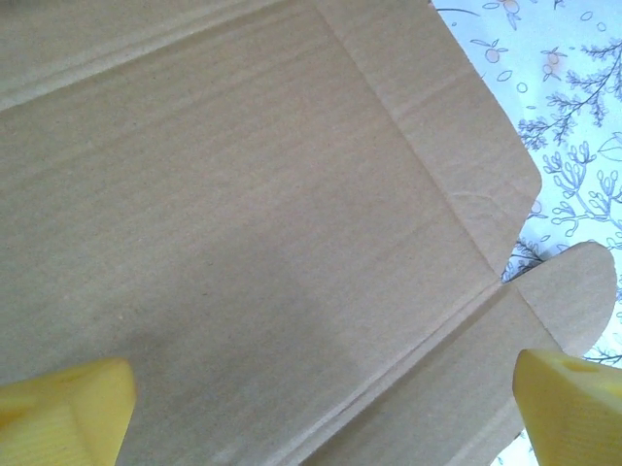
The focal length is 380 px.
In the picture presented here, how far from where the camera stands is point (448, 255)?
0.541ft

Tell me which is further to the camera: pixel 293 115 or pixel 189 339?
pixel 293 115

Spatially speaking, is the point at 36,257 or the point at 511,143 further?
the point at 511,143

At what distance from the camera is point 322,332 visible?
145mm

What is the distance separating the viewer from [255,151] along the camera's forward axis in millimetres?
152

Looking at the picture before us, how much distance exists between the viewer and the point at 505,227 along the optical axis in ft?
0.575

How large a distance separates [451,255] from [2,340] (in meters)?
0.167

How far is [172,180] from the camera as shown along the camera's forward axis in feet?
0.465

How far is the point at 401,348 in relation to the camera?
0.497 ft

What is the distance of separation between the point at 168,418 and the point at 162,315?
3.5cm

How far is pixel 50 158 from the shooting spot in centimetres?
13.3

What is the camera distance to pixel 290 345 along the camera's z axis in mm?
141

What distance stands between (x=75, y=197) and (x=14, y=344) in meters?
0.051

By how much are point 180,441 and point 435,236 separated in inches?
4.95

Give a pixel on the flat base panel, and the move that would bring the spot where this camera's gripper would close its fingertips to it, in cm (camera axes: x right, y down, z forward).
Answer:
(243, 214), offset (-2.9, -4.2, 5.2)

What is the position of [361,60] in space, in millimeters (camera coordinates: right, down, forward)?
(21, -80, 173)

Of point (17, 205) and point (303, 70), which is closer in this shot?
point (17, 205)

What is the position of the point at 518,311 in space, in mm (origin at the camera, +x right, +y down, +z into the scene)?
(91, 35, 168)
